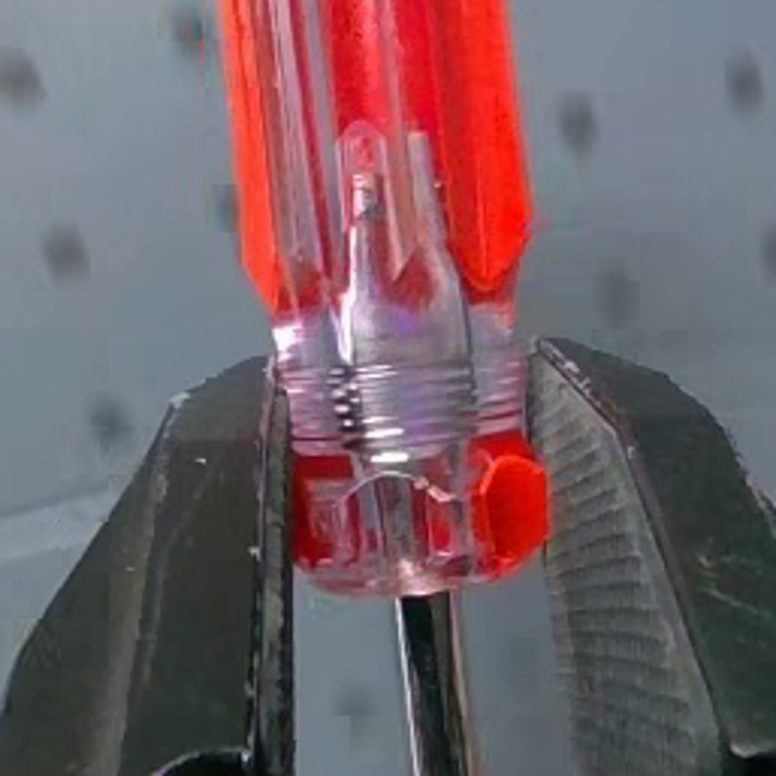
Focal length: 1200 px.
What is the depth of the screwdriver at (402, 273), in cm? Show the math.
Physical size ≈ 2.2 cm
Edges: (258, 288), (516, 262)
Size in the image = √((516 - 258)² + (288 - 262)²) = 259 px
Depth = focal length · physical size / size in the image = 1200 · 2.2 / 259 = 10.2 cm
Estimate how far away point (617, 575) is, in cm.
7.6
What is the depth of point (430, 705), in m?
0.100
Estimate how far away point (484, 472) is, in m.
0.097
